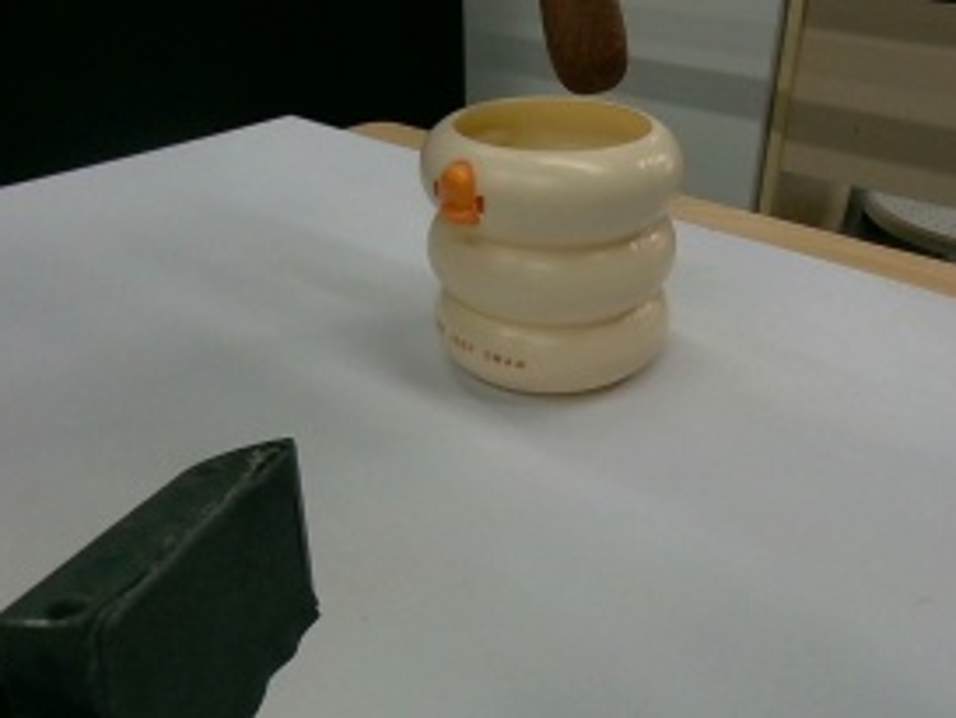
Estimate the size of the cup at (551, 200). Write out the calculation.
Physical size ≈ 12.4 cm
Opposite edges: (551, 96), (551, 390)
Apparent size = 390 - 96 = 294 px
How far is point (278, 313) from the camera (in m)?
0.369
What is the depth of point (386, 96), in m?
1.296
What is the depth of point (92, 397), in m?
0.309
